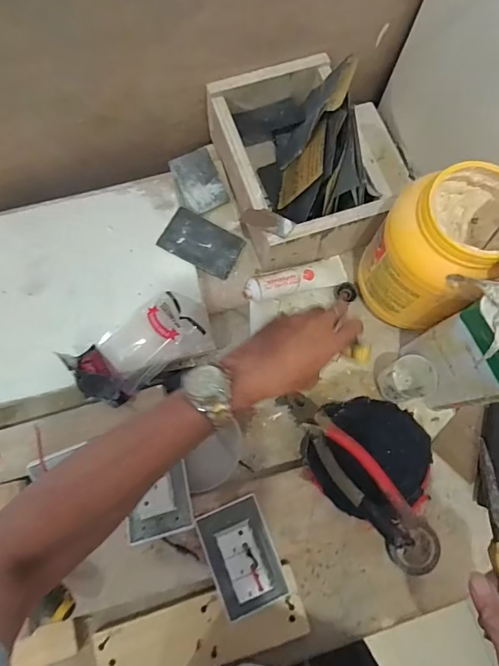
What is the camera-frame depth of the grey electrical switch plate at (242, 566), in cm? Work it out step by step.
Edges: (221, 507), (261, 609)
Real span parallel to the image plane ≈ 12.7 cm
Span in the image = sqrt((261 - 221)^2 + (609 - 507)^2) = 110 px
Focal length ≈ 420 px
Depth = focal length * real span / span in the image = 420 * 12.7 / 110 = 48.5 cm
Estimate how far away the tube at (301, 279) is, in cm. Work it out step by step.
Edges: (244, 294), (344, 269)
Real span parallel to the image plane ≈ 15.6 cm
Span in the image = sqrt((344 - 244)^2 + (294 - 269)^2) = 103 px
Depth = focal length * real span / span in the image = 420 * 15.6 / 103 = 63.6 cm
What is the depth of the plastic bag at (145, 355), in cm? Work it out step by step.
Edges: (77, 386), (206, 311)
Real span parallel to the image plane ≈ 20.1 cm
Span in the image = sqrt((206 - 77)^2 + (386 - 311)^2) = 149 px
Depth = focal length * real span / span in the image = 420 * 20.1 / 149 = 56.7 cm
